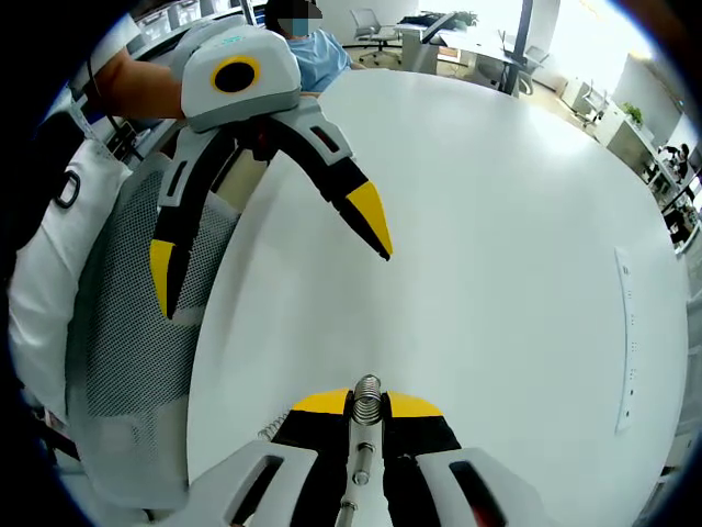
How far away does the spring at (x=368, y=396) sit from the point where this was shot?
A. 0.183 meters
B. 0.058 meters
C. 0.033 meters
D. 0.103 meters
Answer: D
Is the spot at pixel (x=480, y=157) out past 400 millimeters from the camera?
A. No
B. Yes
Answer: A
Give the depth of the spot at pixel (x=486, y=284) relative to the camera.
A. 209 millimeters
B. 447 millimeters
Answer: A
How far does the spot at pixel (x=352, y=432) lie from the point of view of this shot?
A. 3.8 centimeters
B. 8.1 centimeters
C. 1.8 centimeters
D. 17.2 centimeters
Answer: D
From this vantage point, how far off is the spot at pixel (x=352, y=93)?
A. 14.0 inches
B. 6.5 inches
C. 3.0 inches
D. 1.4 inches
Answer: A
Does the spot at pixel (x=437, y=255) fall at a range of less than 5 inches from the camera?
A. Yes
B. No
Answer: B
